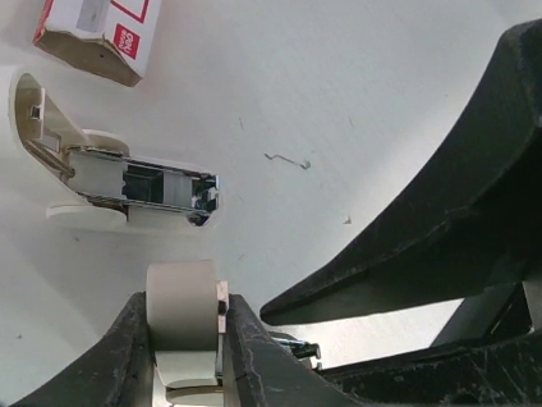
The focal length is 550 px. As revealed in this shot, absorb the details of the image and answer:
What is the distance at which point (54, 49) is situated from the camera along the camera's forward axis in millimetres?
186

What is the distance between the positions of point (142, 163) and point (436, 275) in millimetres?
98

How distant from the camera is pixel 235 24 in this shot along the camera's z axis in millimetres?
239

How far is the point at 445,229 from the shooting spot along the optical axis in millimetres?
124

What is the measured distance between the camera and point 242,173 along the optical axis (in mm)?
224

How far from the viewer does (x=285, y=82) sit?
245mm

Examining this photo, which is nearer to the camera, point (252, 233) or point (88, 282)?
point (88, 282)

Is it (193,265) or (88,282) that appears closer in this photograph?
(193,265)

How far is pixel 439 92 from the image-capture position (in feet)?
0.97

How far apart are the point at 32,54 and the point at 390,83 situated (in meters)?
0.17

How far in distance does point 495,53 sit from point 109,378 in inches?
3.44

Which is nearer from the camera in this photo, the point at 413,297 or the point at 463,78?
the point at 413,297

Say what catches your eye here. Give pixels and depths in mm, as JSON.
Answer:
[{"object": "beige stapler", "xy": [182, 303], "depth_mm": 116}]

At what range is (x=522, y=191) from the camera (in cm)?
11.1

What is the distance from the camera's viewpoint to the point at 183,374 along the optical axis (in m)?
0.14

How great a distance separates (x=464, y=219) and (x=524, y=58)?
3.5cm

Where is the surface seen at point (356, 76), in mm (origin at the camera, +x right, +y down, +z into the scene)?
(38, -59, 268)

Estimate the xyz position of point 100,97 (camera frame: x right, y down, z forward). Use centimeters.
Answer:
(-6.3, -3.9, 19.9)
